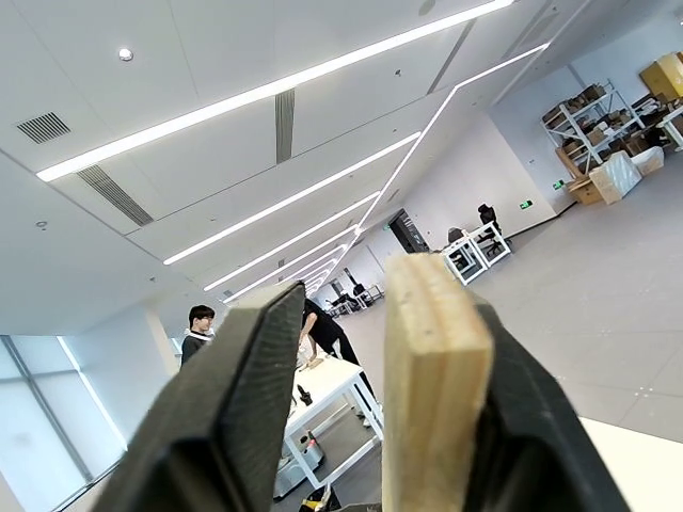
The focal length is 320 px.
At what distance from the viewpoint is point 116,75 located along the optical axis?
5.445 ft

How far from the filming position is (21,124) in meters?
1.606

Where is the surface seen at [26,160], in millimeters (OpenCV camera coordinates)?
(-1824, -614, 1779)

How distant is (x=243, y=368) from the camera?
0.203 ft

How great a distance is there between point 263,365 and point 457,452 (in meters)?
0.043

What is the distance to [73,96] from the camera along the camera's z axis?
1.631 m

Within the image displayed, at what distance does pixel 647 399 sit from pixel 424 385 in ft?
6.689

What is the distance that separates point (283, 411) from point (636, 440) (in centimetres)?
61.9

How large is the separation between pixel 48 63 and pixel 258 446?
2173 mm

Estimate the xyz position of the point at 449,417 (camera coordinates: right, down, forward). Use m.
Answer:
(0.018, 0.028, 0.063)

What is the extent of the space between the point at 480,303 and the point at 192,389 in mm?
61

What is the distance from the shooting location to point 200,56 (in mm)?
1818

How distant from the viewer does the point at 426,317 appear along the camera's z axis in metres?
0.065

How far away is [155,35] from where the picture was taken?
1601mm

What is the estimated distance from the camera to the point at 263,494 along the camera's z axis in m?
0.071

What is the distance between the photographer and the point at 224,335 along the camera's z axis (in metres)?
0.068

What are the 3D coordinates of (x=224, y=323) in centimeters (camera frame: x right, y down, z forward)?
(-2.8, 1.1, 7.1)
